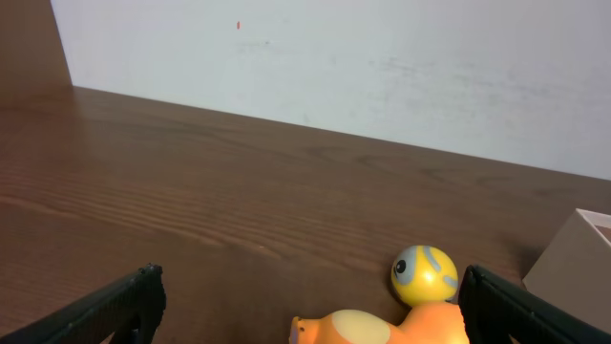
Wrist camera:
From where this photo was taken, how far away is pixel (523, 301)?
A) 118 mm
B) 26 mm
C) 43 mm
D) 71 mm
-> D
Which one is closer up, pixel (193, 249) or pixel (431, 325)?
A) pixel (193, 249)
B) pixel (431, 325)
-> B
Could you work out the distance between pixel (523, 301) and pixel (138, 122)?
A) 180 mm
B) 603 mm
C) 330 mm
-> B
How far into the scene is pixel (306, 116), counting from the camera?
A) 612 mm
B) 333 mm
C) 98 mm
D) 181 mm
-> A
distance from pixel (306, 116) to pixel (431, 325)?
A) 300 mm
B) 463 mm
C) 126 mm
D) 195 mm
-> B
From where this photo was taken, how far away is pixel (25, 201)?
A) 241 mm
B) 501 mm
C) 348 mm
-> C
